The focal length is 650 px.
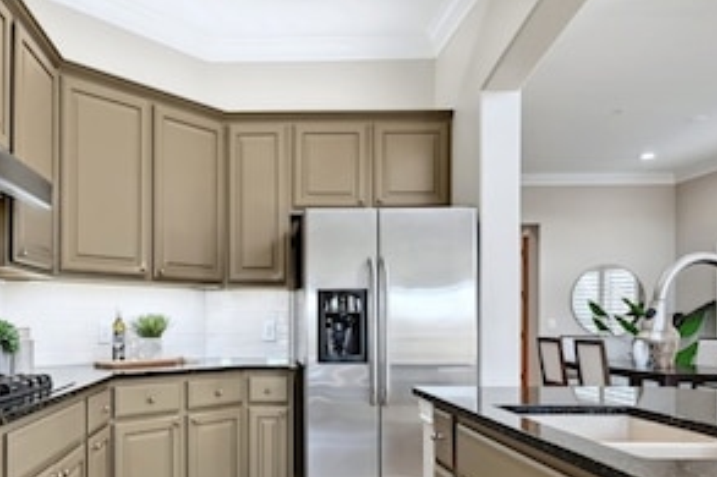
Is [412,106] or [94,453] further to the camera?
[412,106]

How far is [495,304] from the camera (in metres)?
3.71

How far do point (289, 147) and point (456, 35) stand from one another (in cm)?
114

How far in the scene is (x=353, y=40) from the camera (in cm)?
442

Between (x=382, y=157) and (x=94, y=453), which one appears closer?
(x=94, y=453)

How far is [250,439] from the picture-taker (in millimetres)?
3571

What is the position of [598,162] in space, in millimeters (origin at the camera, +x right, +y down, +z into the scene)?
(2359, -721, 7573)

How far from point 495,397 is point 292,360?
2.01 m

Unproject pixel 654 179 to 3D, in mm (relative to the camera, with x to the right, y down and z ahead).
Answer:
(3172, -580, 8300)

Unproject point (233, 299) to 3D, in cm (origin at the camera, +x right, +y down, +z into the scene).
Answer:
(-84, 40, 419)

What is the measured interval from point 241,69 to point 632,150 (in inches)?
171

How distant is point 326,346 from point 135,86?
5.77 ft

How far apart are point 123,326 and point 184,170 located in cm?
99

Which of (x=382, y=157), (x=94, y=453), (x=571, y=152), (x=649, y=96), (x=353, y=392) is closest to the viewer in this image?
(x=94, y=453)

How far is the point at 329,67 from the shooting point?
14.6 ft

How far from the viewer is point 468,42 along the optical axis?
397 centimetres

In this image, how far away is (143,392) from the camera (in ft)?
9.93

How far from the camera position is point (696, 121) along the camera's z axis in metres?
6.27

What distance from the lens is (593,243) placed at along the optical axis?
8079 millimetres

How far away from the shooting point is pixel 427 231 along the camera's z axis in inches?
144

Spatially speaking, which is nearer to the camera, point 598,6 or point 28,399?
point 28,399

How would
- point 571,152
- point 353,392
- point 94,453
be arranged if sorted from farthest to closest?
1. point 571,152
2. point 353,392
3. point 94,453

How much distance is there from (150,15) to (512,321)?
8.91 feet
